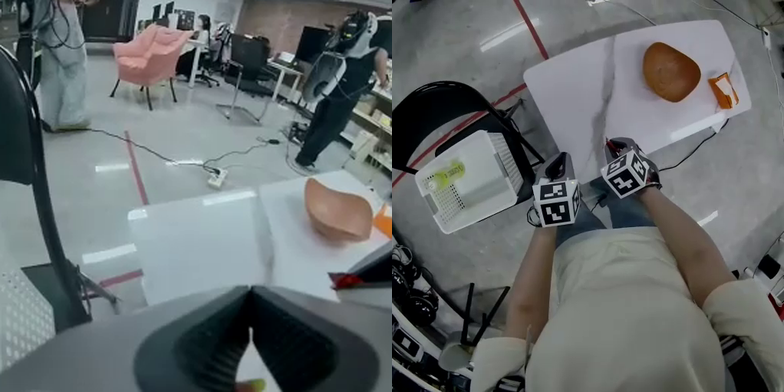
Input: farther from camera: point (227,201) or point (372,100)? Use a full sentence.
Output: Of the two, point (227,201) and point (372,100), the farther is point (372,100).
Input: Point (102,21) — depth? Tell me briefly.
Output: Point (102,21) appears at a camera distance of 4.49 metres.
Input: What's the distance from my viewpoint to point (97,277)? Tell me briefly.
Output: The photo places point (97,277) at a depth of 0.77 metres.
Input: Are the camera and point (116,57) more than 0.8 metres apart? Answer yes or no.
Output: Yes.
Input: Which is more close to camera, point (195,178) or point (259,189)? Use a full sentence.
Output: Looking at point (195,178) and point (259,189), what sits nearer the lens is point (259,189).
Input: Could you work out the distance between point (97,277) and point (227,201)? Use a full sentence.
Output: The segment joining point (97,277) and point (227,201) has a length of 0.61 metres.
